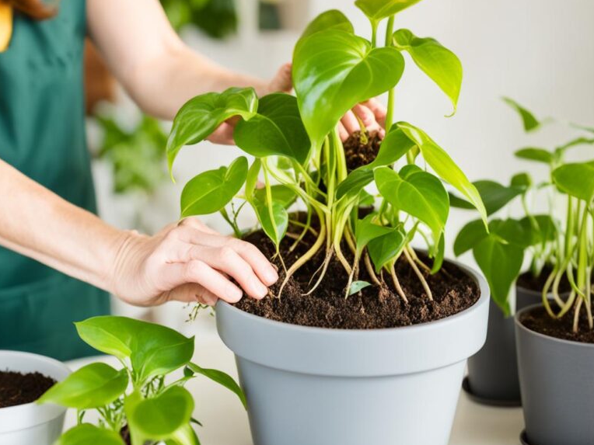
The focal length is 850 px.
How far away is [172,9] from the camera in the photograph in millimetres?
2697

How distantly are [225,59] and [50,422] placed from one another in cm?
210

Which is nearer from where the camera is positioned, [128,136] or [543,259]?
[543,259]

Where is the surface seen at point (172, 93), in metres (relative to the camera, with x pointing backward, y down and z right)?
(-1.34, -0.20, -0.20)

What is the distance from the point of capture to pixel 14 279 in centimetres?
140

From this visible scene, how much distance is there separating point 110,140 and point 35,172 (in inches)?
60.4

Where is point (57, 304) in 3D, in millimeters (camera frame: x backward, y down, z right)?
(-1440, 139, -409)

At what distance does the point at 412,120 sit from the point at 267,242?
117 cm

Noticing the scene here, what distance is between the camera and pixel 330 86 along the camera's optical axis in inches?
24.1

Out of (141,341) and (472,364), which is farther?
(472,364)

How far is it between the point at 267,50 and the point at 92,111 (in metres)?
0.83

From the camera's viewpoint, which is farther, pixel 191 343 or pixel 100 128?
pixel 100 128

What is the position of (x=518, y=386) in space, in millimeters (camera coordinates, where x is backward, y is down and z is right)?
(-985, 190, 256)

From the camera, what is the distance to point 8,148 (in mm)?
1366

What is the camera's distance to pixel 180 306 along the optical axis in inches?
108

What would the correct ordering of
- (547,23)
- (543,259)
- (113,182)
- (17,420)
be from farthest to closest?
(113,182), (547,23), (543,259), (17,420)

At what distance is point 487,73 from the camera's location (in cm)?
179

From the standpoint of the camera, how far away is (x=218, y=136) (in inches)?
42.6

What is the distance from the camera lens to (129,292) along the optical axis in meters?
0.88

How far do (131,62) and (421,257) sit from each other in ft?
2.34

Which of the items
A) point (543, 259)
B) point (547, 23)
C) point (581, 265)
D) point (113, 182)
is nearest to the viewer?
point (581, 265)

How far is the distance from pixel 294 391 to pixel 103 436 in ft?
0.56

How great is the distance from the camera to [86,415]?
0.96 meters
